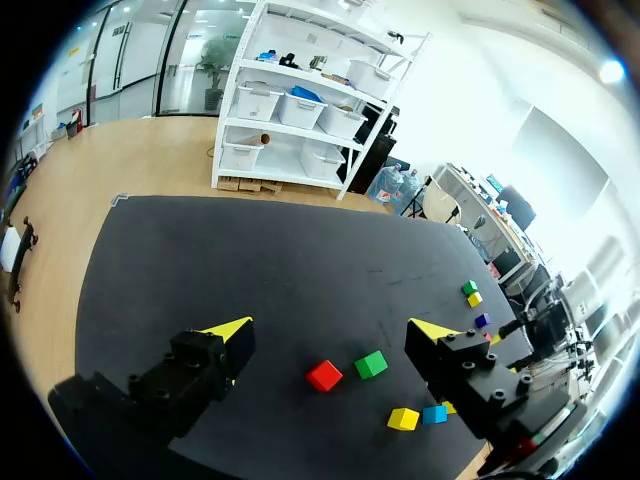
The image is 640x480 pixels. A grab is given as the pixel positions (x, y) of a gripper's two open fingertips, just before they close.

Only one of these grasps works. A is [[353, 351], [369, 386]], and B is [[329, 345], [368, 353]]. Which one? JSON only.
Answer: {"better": "A", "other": "finger_hits_object"}

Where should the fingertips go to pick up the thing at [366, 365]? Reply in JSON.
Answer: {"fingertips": [[362, 343], [380, 384]]}

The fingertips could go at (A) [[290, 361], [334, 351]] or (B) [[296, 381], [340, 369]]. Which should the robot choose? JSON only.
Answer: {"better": "B", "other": "slips"}

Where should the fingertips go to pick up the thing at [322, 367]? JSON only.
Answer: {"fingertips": [[307, 356], [334, 396]]}

